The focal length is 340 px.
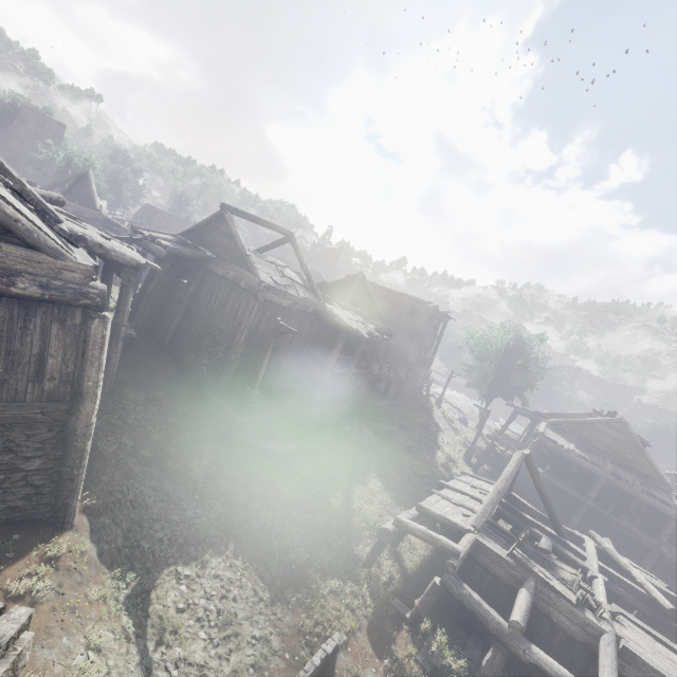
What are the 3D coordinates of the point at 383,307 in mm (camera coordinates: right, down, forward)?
(4449, -3088, 33500)

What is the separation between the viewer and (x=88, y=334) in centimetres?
679

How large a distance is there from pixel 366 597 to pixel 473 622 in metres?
4.36

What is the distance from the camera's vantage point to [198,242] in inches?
777

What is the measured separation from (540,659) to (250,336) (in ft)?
51.0

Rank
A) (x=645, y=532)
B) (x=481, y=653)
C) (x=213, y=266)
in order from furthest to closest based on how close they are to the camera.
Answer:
1. (x=645, y=532)
2. (x=213, y=266)
3. (x=481, y=653)

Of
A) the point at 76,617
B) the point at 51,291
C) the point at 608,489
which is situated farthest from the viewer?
the point at 608,489

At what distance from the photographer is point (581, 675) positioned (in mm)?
10570

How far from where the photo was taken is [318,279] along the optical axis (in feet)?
190

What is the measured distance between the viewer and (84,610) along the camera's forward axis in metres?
6.87

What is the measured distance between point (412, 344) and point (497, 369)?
14186 millimetres

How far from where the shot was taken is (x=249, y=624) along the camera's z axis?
9172 mm

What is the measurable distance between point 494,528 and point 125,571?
1391 cm

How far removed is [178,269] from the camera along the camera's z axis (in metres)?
19.7

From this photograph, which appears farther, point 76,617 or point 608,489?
point 608,489

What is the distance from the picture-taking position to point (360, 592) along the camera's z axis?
11.8 meters

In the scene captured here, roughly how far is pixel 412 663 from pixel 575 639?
5.36 meters

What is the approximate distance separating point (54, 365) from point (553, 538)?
21.2m

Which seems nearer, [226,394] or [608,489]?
[226,394]

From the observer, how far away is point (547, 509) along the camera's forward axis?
659 inches

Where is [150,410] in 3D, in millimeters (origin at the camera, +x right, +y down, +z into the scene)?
(-7727, 2982, 13930)

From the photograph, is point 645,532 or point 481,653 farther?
point 645,532

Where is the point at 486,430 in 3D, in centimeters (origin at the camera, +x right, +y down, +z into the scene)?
(1948, 1208, 4469)
